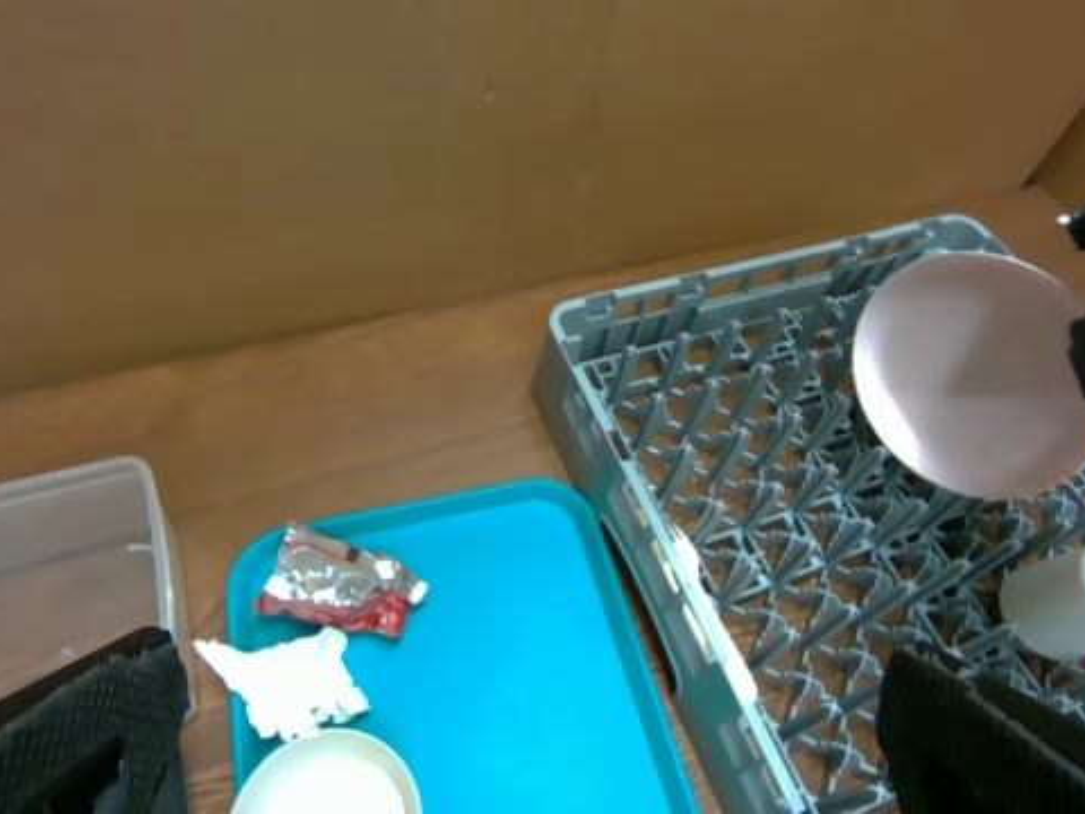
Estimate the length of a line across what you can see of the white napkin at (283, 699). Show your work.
Real size: about 6.3 cm
Edge pixels: (278, 644), (287, 737)
Apparent size = sqrt((287 - 278)^2 + (737 - 644)^2) = 93 px
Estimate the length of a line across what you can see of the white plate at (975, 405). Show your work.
Real size: about 19.5 cm
Edge pixels: (954, 254), (994, 499)
Apparent size = sqrt((994 - 954)^2 + (499 - 254)^2) = 248 px
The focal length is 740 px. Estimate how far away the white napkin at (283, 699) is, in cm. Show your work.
Depth = focal length * real size / apparent size = 740 * 6.3 / 93 = 50.1 cm
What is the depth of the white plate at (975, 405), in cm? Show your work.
Depth = focal length * real size / apparent size = 740 * 19.5 / 248 = 58.2 cm
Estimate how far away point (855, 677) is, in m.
0.57
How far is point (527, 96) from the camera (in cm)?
60.6
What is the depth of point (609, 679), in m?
0.57
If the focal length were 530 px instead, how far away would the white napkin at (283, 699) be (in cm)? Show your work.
Depth = focal length * real size / apparent size = 530 * 6.3 / 93 = 35.9 cm
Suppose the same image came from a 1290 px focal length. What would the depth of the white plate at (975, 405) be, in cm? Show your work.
Depth = focal length * real size / apparent size = 1290 * 19.5 / 248 = 101.4 cm
